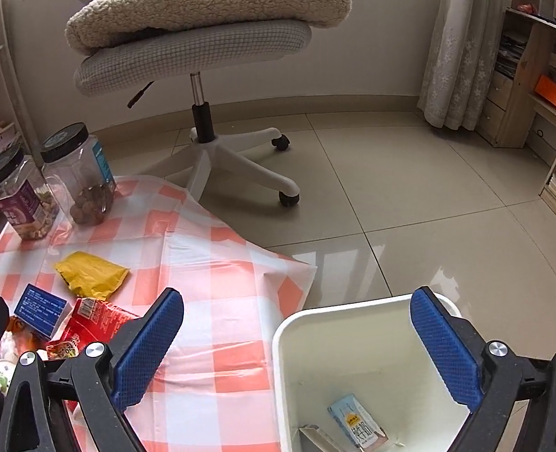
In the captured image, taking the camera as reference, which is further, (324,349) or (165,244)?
(165,244)

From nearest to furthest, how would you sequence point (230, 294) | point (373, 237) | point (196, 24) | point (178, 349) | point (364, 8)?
point (178, 349) → point (230, 294) → point (196, 24) → point (373, 237) → point (364, 8)

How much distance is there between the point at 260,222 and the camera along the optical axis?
30.35 inches

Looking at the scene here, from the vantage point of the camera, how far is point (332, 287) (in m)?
0.623

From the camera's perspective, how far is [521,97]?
2.749 ft

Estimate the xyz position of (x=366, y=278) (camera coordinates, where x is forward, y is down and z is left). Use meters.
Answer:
(0.632, 0.127, -0.208)

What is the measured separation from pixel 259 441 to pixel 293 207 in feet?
2.157

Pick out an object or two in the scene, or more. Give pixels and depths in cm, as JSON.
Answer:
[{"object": "flat box", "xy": [326, 444], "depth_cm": 34.4}, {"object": "small carton", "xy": [358, 419], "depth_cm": 38.7}]

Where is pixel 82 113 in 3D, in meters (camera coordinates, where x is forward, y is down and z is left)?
(1.035, -0.527, 0.962)

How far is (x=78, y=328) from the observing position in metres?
0.239

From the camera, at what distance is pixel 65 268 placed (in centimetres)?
32.5

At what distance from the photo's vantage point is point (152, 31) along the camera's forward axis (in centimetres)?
37.1

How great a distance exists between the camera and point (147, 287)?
331 millimetres

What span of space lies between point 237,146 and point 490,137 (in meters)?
1.214

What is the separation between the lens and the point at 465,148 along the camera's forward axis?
1.028 meters

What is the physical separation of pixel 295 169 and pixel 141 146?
2.404 feet

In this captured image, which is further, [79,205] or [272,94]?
[272,94]

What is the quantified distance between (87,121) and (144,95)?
1.125 feet
